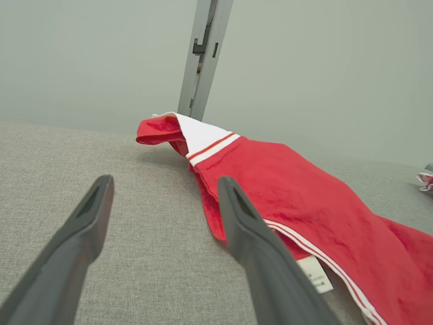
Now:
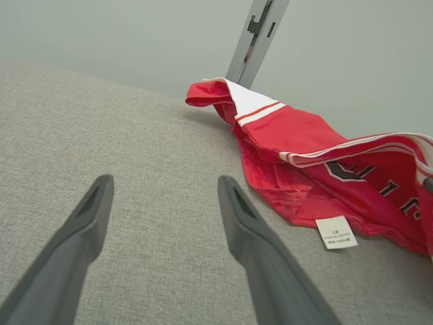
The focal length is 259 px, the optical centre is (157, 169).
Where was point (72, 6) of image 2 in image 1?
[8, 50]
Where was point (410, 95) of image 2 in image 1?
[355, 92]
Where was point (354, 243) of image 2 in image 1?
[330, 287]
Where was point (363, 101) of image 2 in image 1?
[313, 104]
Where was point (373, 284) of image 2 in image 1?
out of view
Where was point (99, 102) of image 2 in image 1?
[41, 160]
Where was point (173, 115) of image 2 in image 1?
[126, 160]
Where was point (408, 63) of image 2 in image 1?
[348, 63]
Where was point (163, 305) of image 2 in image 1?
out of view
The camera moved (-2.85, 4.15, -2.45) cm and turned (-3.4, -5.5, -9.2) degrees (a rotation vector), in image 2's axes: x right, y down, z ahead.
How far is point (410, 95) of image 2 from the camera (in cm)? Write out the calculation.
Match in image 1: (355, 92)
Lens distortion: too large to triangulate
Depth by eye ≈ 68.9 cm
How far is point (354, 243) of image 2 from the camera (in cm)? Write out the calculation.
Match in image 1: (330, 287)
Lens distortion: too large to triangulate
Depth by eye ≈ 22.1 cm
